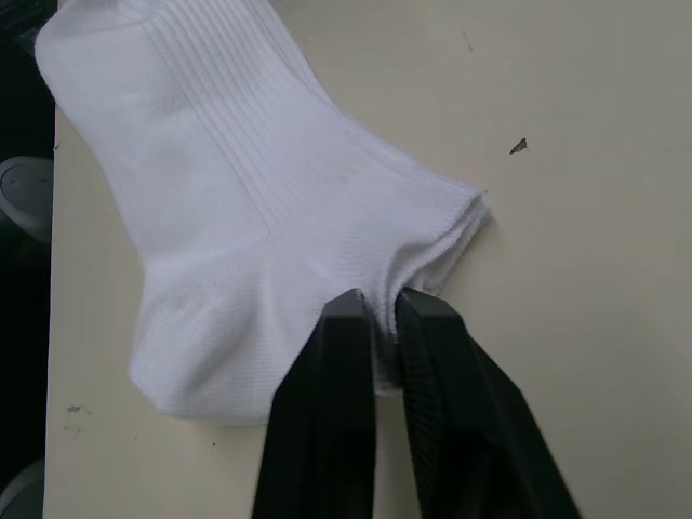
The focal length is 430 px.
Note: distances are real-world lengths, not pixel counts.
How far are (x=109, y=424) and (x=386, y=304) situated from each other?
91 mm

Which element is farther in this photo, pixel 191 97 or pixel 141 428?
pixel 191 97

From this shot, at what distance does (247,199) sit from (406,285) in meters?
0.06

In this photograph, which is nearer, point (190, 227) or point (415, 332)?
point (415, 332)

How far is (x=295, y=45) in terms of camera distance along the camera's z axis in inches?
6.35

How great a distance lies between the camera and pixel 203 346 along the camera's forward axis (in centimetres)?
10.6

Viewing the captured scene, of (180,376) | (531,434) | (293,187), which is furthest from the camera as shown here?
(293,187)

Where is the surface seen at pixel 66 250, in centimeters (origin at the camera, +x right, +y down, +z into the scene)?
(-10.2, -0.3, 15.3)

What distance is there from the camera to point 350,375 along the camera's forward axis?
0.211 feet

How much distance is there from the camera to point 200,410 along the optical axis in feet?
0.35

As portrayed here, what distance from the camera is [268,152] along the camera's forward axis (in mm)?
143

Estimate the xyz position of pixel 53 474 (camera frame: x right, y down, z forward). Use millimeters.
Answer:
(-85, 63, 122)

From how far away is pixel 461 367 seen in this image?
66 mm

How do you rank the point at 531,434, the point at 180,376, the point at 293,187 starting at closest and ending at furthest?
the point at 531,434 < the point at 180,376 < the point at 293,187

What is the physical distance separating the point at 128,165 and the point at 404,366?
12.2cm

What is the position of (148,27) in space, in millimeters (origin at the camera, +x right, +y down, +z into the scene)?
(-75, -88, 159)

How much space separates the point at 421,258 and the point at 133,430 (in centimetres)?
9.5

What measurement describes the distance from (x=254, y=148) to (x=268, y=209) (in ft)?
0.08

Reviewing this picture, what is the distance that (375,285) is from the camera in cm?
10.0

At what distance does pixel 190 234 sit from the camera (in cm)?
13.6

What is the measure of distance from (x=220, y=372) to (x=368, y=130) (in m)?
0.09

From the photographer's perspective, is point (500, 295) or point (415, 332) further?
point (500, 295)

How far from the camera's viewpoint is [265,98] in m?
0.15
